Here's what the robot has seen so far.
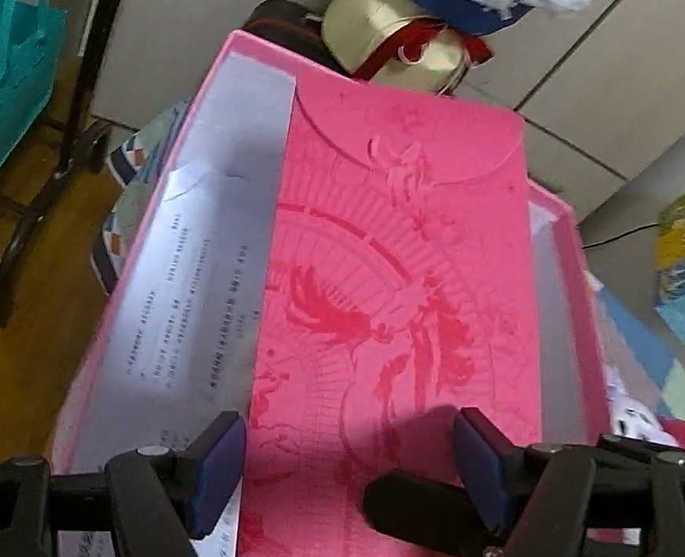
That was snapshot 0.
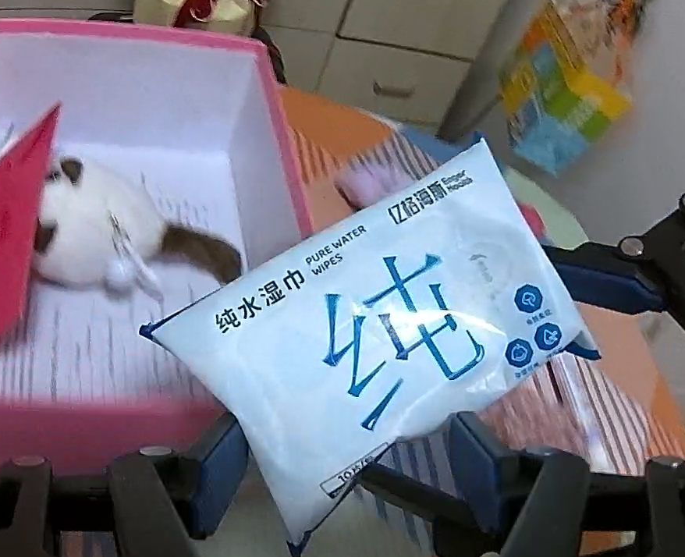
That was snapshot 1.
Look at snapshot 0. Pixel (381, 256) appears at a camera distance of 175 millimeters.
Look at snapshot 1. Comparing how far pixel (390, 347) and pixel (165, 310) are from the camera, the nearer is pixel (390, 347).
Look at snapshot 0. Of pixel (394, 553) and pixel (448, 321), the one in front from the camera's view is pixel (394, 553).
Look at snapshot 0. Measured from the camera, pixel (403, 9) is 656 millimeters away.
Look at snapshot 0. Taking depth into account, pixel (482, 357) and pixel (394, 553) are 63 millimeters apart.
